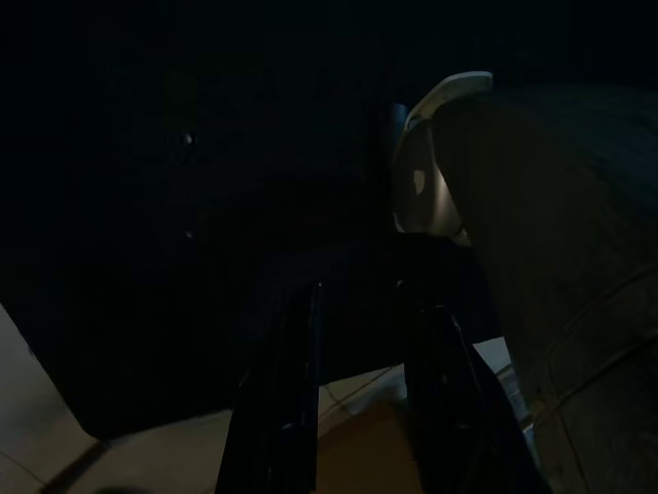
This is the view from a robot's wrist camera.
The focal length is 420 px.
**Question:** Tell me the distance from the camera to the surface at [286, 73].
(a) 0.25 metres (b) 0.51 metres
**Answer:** b

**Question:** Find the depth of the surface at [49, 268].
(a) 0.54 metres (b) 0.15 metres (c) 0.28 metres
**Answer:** a

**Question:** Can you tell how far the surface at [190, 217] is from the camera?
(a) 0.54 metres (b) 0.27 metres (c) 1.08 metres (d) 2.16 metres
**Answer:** a

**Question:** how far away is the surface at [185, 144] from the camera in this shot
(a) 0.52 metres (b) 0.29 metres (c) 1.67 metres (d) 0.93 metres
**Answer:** a

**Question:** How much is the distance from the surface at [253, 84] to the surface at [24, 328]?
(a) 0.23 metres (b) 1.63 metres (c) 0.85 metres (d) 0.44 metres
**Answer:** d

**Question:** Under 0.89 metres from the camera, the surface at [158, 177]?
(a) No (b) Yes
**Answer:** b

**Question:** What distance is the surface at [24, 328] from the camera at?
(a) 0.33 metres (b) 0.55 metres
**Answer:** b

